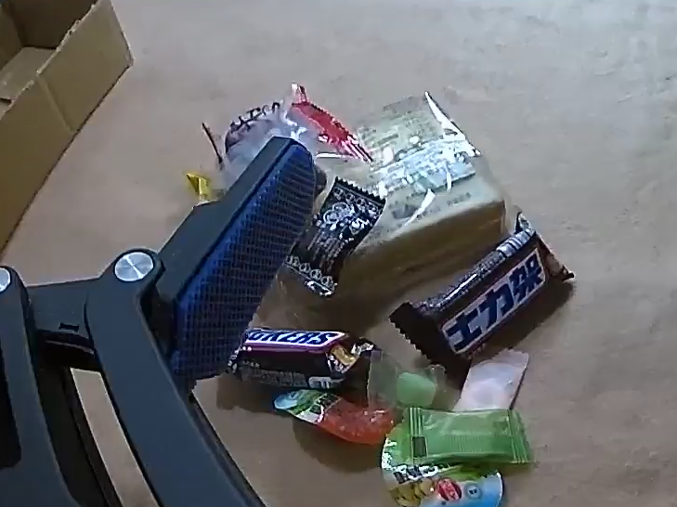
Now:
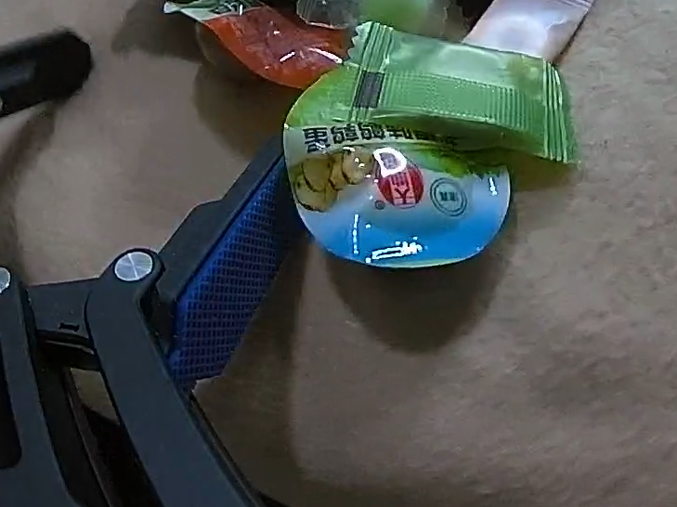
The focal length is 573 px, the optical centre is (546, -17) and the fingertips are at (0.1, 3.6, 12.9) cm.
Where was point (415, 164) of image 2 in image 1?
[454, 480]
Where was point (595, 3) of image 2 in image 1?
[529, 362]
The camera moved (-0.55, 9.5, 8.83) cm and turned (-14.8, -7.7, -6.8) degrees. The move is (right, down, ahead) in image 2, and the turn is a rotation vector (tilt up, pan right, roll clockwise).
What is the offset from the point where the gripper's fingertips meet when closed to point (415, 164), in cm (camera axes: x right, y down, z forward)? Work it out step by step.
In image 1: (454, 480)
Lens distortion: too large to triangulate
Depth by eye ~ 9.2 cm
Right of the camera ~ -2.2 cm
Down from the camera ~ 3.1 cm
From the fingertips = (right, down, depth) - fingertips = (-2.2, 3.1, 9.2) - (0.1, 3.6, 12.9) = (-2.3, -0.5, -3.7) cm
Between the fingers? maybe
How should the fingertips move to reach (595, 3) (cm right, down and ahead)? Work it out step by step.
In image 1: (529, 362)
Lens distortion: too large to triangulate
Depth by eye ~ 14.3 cm
Right of the camera = (x - centre x) * depth / focal length = (595 - 546) * 14.3 / 573 = 1.2 cm
Down from the camera = (y - centre y) * depth / focal length = (3 - (-17)) * 14.3 / 573 = 0.5 cm
From the fingertips = (right, down, depth) - fingertips = (1.2, 0.5, 14.3) - (0.1, 3.6, 12.9) = (1.1, -3.1, 1.4) cm
Between the fingers? no
